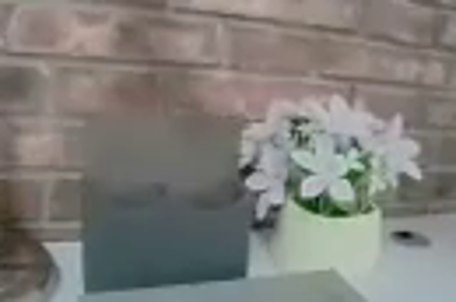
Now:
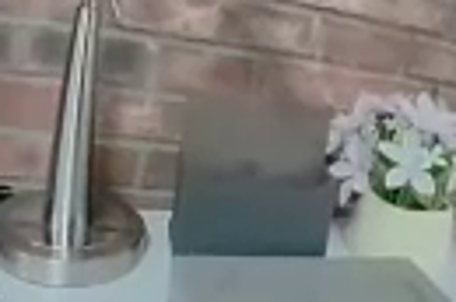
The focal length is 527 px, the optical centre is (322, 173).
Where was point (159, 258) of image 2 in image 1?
[69, 295]
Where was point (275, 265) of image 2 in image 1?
[189, 292]
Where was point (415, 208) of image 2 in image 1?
[338, 215]
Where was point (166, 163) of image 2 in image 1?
[72, 192]
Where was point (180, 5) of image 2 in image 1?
[71, 24]
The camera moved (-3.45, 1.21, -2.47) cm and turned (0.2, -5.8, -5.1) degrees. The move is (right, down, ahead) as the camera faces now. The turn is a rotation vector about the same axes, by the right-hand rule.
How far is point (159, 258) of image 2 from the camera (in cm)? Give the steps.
Same point in image 1: (69, 295)
Lens distortion: too large to triangulate
Estimated depth ~ 51.7 cm
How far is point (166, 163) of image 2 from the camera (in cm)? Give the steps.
Same point in image 1: (72, 192)
Lens distortion: too large to triangulate
Estimated depth ~ 59.8 cm
